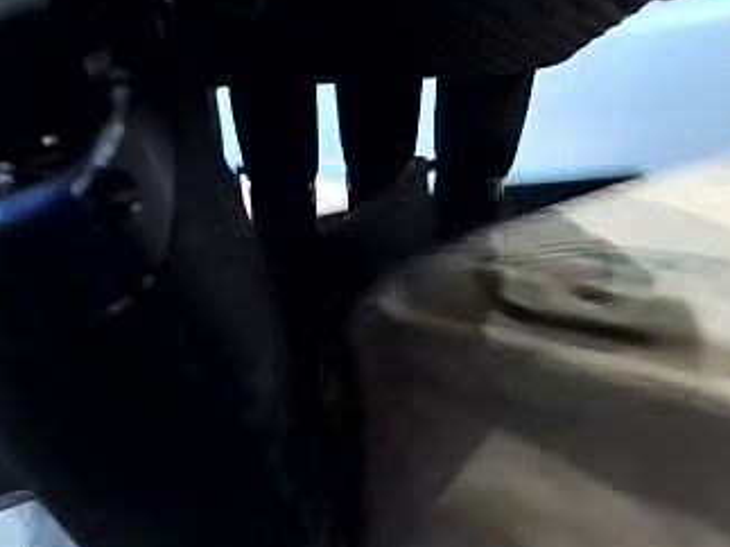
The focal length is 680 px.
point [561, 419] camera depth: 3.1 inches
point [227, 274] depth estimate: 2.4 inches
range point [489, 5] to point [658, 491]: 2.1 inches
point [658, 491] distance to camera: 3.0 inches
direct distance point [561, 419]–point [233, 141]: 2.1 inches
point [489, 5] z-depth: 2.4 inches
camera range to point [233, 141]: 3.5 inches
